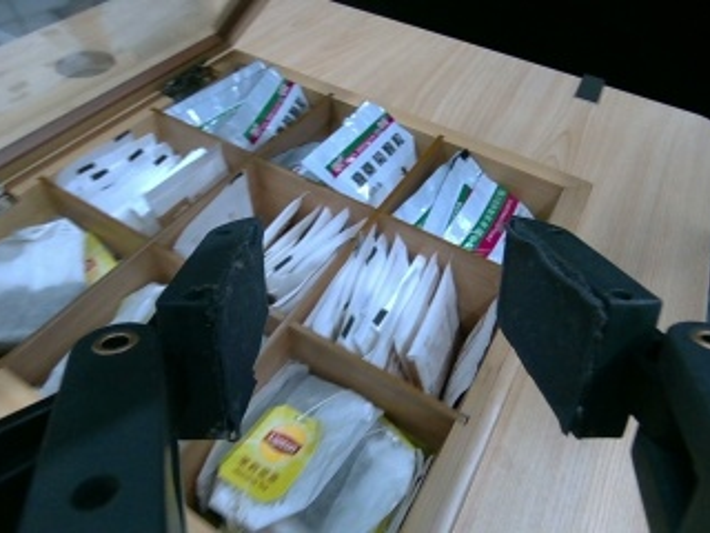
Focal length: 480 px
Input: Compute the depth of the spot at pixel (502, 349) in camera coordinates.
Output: Roughly 17.5 cm
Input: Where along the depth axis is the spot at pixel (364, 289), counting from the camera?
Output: Roughly 18.7 cm
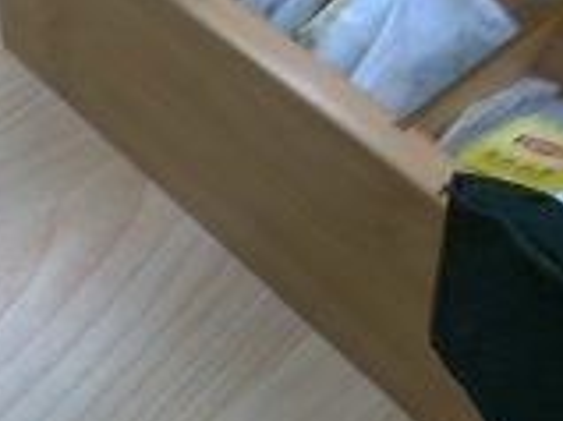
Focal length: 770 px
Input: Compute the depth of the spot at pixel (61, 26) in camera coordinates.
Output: Roughly 23.1 cm
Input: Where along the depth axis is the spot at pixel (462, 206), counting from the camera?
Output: Roughly 10.3 cm
